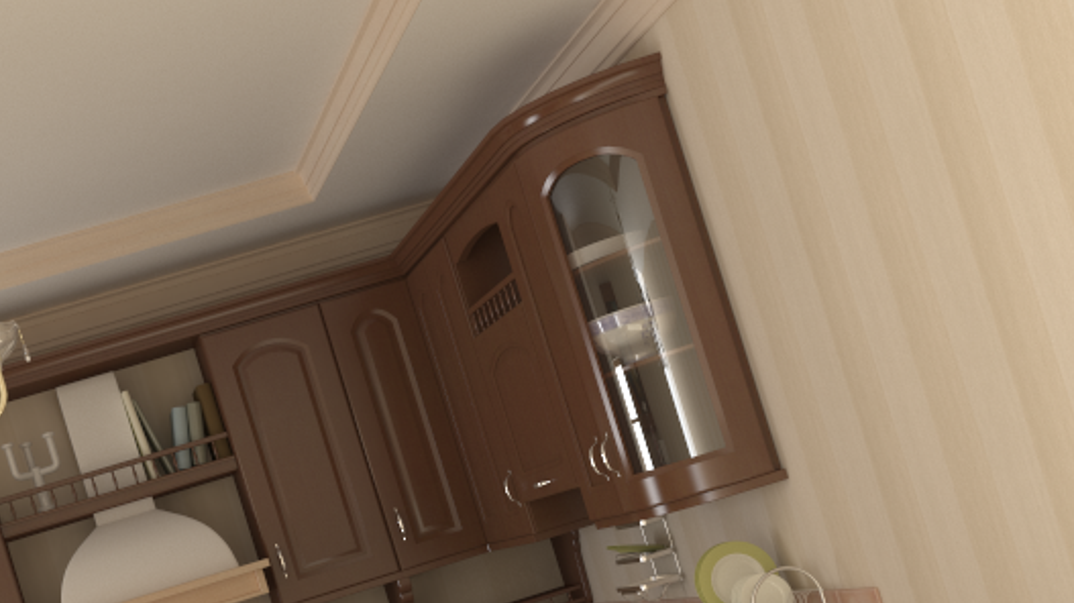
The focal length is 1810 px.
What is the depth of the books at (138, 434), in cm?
599.3
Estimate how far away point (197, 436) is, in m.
5.964
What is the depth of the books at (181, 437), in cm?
600.7
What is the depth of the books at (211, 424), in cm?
601.4
